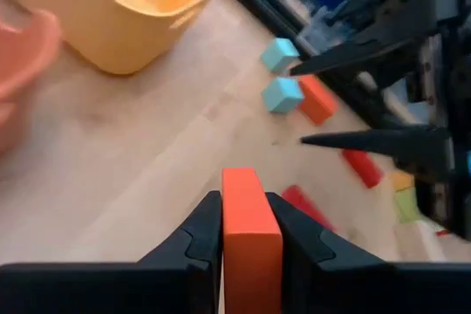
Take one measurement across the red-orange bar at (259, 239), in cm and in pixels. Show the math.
Actual span ~ 1.5 cm
Opposite edges: (224, 241), (282, 239)
Span in pixels = sqrt((282 - 224)**2 + (241 - 239)**2) = 58 px
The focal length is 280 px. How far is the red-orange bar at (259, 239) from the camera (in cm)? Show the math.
Distance = focal length * actual span / span in pixels = 280 * 1.5 / 58 = 7.2 cm
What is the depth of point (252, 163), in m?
0.282
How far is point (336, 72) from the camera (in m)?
0.434
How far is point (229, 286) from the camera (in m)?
0.073
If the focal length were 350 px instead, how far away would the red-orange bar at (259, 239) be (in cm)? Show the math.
Distance = focal length * actual span / span in pixels = 350 * 1.5 / 58 = 9.1 cm
